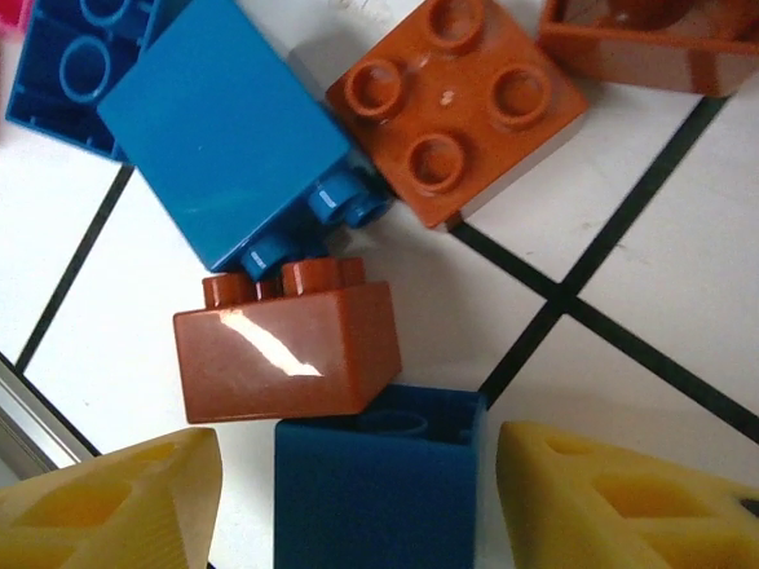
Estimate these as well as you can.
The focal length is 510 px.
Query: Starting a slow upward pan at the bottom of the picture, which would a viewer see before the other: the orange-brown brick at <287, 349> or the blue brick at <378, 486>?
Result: the blue brick
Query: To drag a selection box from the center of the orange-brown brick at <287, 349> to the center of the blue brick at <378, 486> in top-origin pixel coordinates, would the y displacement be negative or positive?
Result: positive
